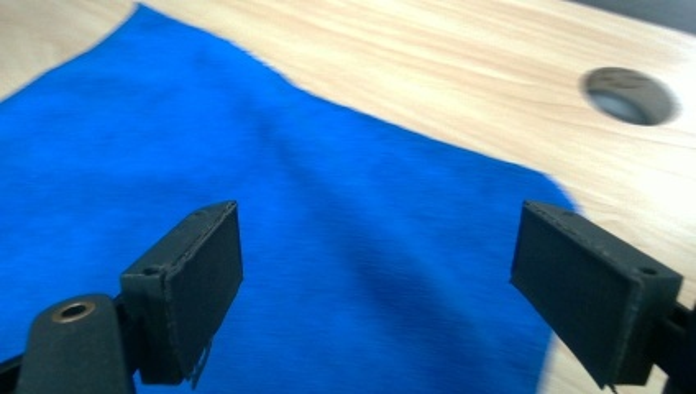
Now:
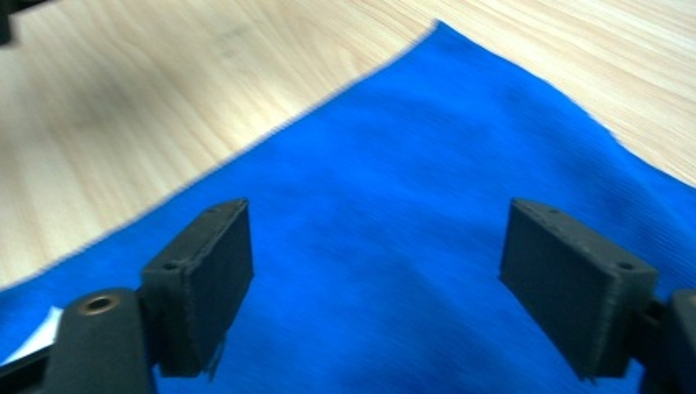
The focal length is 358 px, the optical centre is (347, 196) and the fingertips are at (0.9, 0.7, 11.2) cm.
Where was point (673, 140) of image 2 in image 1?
[340, 72]
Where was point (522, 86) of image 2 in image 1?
[212, 49]
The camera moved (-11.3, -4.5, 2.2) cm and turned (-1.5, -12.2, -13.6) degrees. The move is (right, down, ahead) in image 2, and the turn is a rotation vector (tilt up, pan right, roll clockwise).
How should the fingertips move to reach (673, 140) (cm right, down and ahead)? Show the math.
In image 1: (340, 72)
Lens distortion: small
Corrected for the turn = (340, 72) rotated by (1.5, 12.2, 13.6) degrees = (449, 69)
Parallax in x = 449 - 673 = -224 px
Pixels from centre = 449 - 347 = 102 px
Depth = (focal length * move right - pixels from centre * move ahead) / parallax = (358 * (-11.3) - 102 * 2.2) / (-224) = (-4045.4 - 224.4) / (-224) = -4269.8 / (-224) = 19.1 cm
Right of the camera: about 17.6 cm
Down from the camera: about -3.0 cm
From the fingertips = (right, down, depth) - fingertips = (17.6, -3.0, 19.1) - (0.9, 0.7, 11.2) = (16.7, -3.7, 7.9) cm
If I closed now, would that point be between the fingertips? no
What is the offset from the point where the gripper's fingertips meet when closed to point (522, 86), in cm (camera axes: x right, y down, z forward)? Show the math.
In image 1: (212, 49)
Lens distortion: small
Corrected for the turn = (212, 49) rotated by (1.5, 12.2, 13.6) degrees = (329, 27)
Parallax in x = 329 - 522 = -193 px
Pixels from centre = 329 - 347 = -18 px
Depth = (focal length * move right - pixels from centre * move ahead) / parallax = (358 * (-11.3) - (-18) * 2.2) / (-193) = (-4045.4 - (-39.6)) / (-193) = -4005.8 / (-193) = 20.8 cm
Right of the camera: about 10.3 cm
Down from the camera: about -6.5 cm
From the fingertips = (right, down, depth) - fingertips = (10.3, -6.5, 20.8) - (0.9, 0.7, 11.2) = (9.4, -7.2, 9.6) cm
If I closed now, would that point be between the fingertips? no
